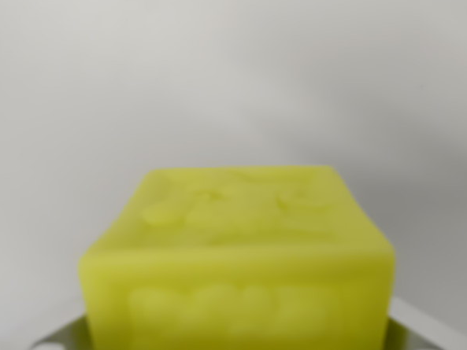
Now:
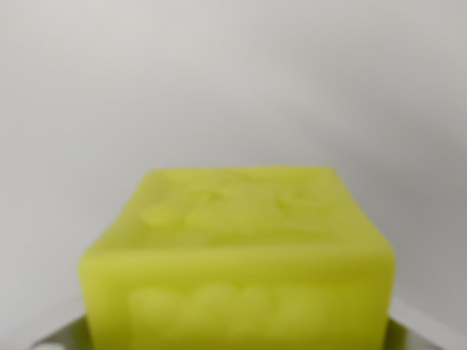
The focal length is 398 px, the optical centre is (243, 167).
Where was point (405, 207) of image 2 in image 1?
[457, 253]
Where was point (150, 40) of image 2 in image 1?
[117, 34]
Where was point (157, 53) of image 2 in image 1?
[128, 52]
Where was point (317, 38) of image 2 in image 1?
[345, 32]
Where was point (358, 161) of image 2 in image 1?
[397, 195]
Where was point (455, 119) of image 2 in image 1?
out of view
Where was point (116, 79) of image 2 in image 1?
[72, 88]
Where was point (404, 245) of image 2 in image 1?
[453, 300]
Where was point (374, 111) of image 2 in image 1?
[420, 129]
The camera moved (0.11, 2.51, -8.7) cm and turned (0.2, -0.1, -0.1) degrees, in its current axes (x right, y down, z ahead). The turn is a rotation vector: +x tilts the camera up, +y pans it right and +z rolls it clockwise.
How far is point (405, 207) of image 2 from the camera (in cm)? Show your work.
In image 1: (457, 253)
Lens distortion: small
Without the rotation = (457, 253) rotated by (-0.2, 0.1, 0.1) degrees = (458, 255)
Parallax in x = 458 - 405 = 53 px
Pixels from centre = 458 - 243 = 215 px
Depth = (focal length × move right - pixels from centre × move ahead) / parallax = (398 × 0.11 - 215 × (-8.7)) / 53 = (43.78 - (-1870.5)) / 53 = 1914.28 / 53 = 36.1 cm
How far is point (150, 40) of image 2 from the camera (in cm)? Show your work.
In image 1: (117, 34)
Lens distortion: small
Without the rotation = (117, 34) rotated by (-0.2, 0.1, 0.1) degrees = (118, 35)
Parallax in x = 118 - 150 = -32 px
Pixels from centre = 118 - 243 = -125 px
Depth = (focal length × move right - pixels from centre × move ahead) / parallax = (398 × 0.11 - (-125) × (-8.7)) / (-32) = (43.78 - 1087.5) / (-32) = -1043.72 / (-32) = 32.6 cm
